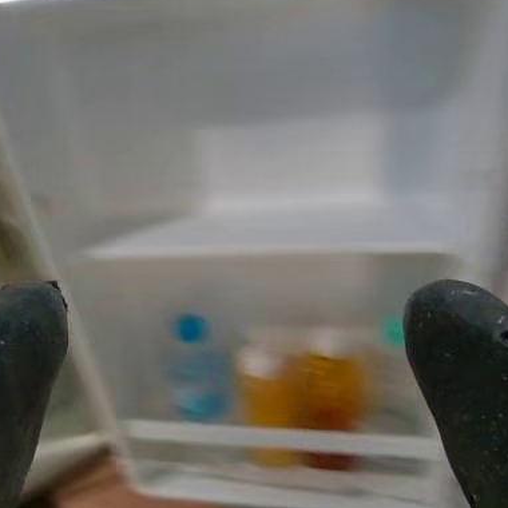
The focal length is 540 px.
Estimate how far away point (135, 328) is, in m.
0.57
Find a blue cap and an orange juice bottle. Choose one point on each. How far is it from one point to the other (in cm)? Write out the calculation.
Blue cap: pixel (191, 326), depth ≈ 55.6 cm
Orange juice bottle: pixel (262, 369), depth ≈ 56.6 cm
Offset in the image plane ≈ 8.7 cm
Depth offset = 56.6 - 55.6 = 1.0 cm
Total distance = √(offset in the image plane² + depth offset²) = √(8.7² + 1.0²) = 8.8 cm
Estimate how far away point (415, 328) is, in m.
0.10
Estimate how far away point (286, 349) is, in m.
0.56
